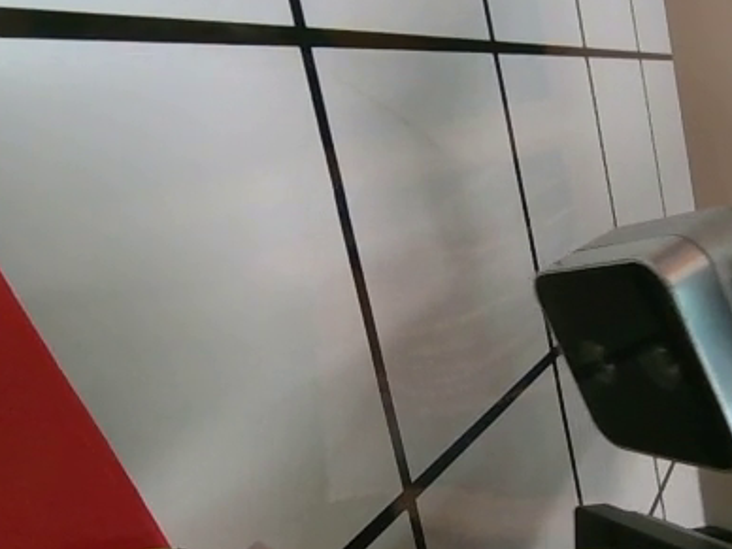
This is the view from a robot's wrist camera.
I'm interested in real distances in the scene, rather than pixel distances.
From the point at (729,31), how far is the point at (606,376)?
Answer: 455 millimeters
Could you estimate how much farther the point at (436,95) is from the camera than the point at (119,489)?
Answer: 100 millimeters
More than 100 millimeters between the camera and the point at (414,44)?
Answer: yes
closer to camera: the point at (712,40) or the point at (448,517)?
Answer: the point at (448,517)
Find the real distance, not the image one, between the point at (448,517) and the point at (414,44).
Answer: 118 millimeters
